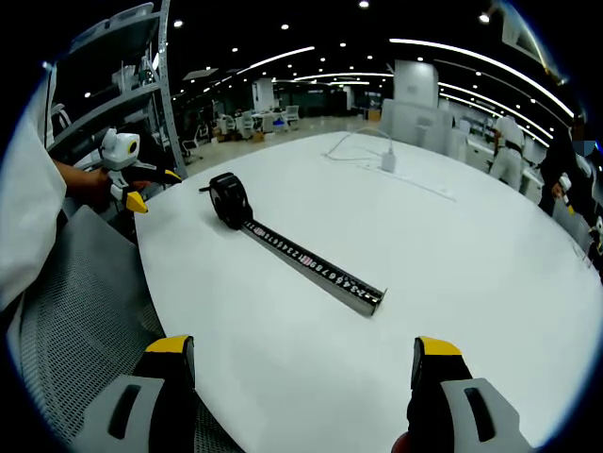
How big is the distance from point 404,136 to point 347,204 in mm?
939

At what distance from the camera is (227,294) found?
0.708ft

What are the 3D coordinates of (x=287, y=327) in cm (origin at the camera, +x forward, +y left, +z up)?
(18.5, 1.6, -8.7)

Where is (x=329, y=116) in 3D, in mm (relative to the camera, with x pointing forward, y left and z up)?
(4888, -720, 3498)

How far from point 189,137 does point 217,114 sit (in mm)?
1513

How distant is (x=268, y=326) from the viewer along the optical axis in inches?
7.31

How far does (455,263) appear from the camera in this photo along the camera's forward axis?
0.234 metres

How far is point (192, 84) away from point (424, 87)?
5.606 m

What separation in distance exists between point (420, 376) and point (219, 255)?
27.3 cm

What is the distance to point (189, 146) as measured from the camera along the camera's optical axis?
3078 millimetres

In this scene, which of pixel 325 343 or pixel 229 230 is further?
pixel 229 230

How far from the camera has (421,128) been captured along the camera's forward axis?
2.823 feet

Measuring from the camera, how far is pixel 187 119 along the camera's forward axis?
3.666m

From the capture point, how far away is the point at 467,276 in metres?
0.213

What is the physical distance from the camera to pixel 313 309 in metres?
0.201

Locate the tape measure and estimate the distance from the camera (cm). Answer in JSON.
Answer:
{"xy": [228, 198], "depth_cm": 29.3}

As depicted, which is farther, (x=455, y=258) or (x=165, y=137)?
(x=165, y=137)

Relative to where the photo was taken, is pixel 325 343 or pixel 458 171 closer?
pixel 325 343
